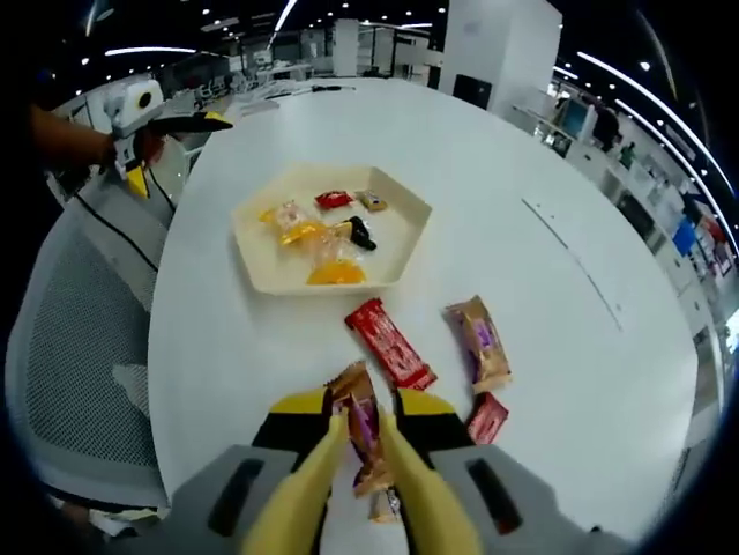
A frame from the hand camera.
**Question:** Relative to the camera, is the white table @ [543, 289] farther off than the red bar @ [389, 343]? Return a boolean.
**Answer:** true

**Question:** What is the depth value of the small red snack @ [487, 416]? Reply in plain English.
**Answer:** Estimated at 147 millimeters.

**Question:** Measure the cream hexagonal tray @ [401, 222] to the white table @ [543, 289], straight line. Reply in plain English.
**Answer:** It comes to 194 millimeters.

